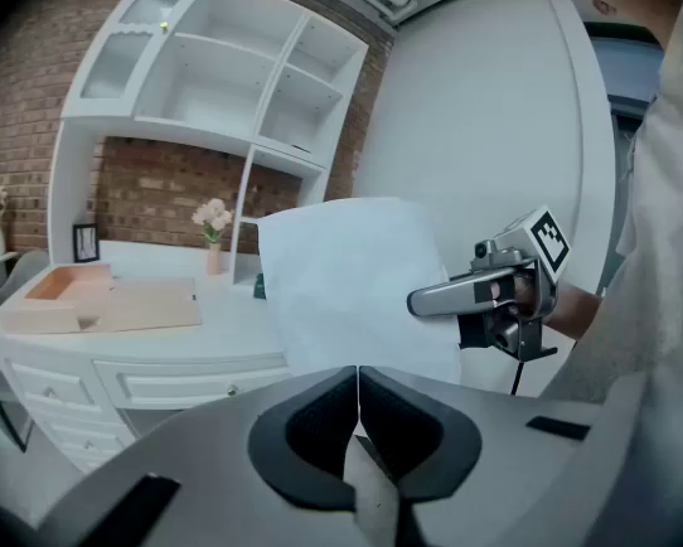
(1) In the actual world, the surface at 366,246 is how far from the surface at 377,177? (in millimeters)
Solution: 807
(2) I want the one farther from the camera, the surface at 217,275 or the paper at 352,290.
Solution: surface at 217,275
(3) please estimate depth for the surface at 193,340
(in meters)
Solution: 0.371
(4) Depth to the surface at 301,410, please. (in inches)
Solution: 2.5
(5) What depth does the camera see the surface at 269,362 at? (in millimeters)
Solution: 402
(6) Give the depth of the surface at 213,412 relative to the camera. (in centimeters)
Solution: 5.5
